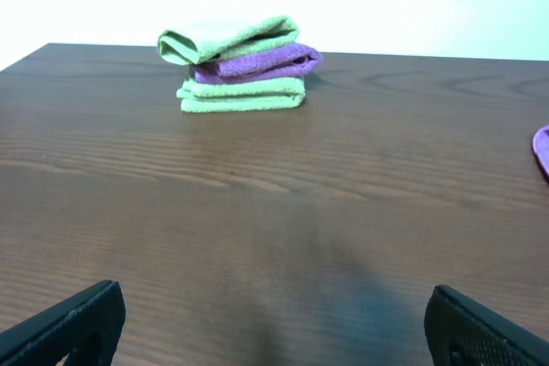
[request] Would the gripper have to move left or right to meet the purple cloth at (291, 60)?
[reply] right
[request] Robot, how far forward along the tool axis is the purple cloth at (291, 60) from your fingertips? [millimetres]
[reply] 367
